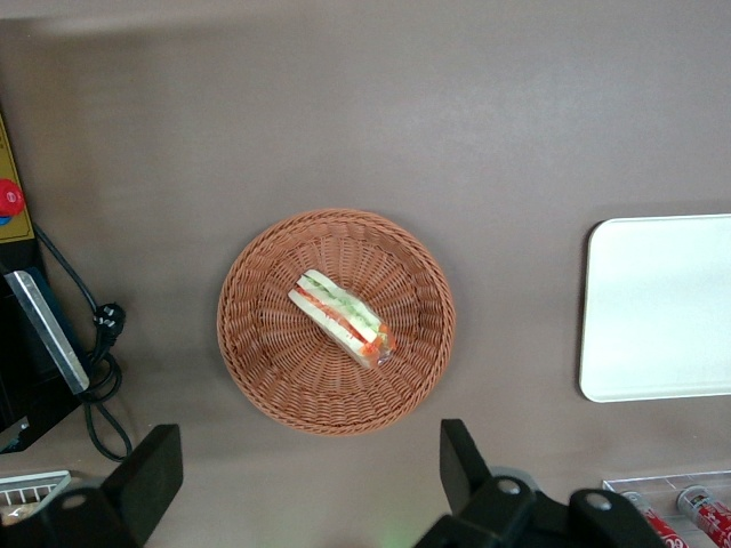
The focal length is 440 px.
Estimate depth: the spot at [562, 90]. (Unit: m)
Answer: 0.559
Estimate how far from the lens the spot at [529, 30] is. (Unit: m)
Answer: 0.543
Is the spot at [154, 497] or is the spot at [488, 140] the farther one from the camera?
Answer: spot at [488, 140]
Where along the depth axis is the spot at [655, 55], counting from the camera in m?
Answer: 0.555
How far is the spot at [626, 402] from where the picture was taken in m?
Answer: 0.654
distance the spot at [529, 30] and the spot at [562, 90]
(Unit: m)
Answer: 0.085
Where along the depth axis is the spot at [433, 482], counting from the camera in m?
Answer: 0.667
